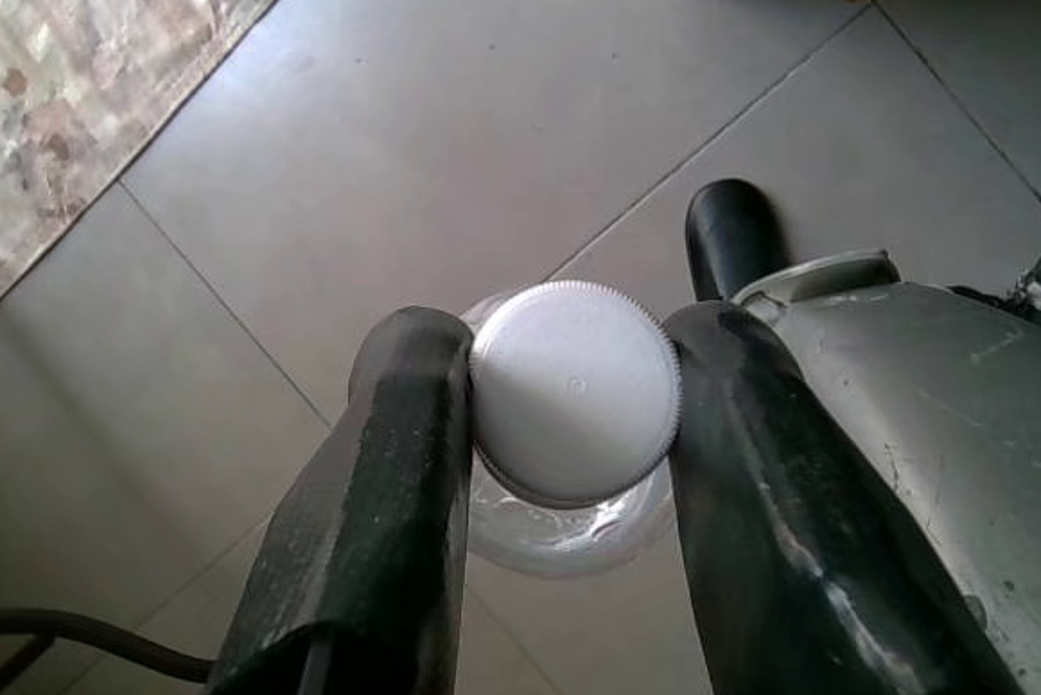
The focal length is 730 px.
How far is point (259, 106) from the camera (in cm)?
63.8
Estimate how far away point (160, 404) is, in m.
0.728
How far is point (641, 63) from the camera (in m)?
0.571
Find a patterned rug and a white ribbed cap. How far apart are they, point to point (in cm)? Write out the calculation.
Patterned rug: pixel (78, 36), depth ≈ 65.7 cm
White ribbed cap: pixel (573, 365), depth ≈ 8.7 cm
Offset in the image plane ≈ 48.0 cm
Depth offset = 65.7 − 8.7 = 57.0 cm
Straight-line distance = √(offset in the image plane² + depth offset²) = √(48.0² + 57.0²) = 74.5 cm
